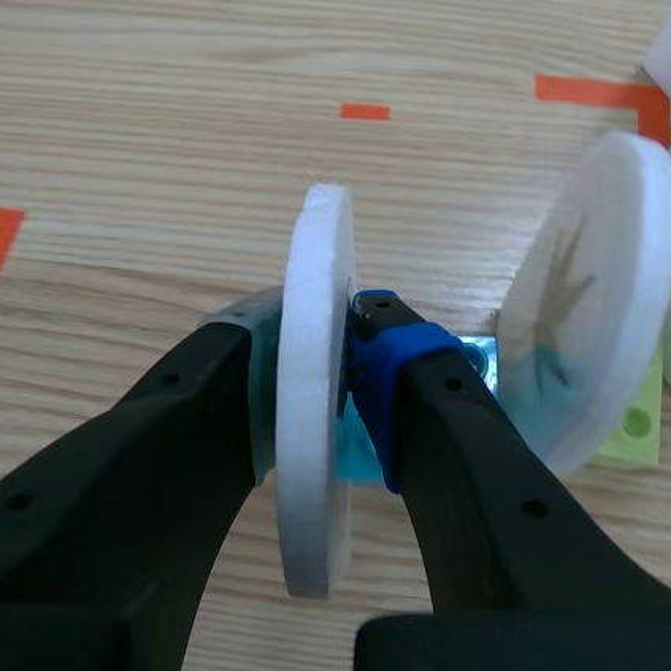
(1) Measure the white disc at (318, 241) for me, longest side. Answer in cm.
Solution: Roughly 6.1cm.
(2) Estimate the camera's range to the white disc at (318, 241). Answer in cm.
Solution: It's about 8.9cm away.
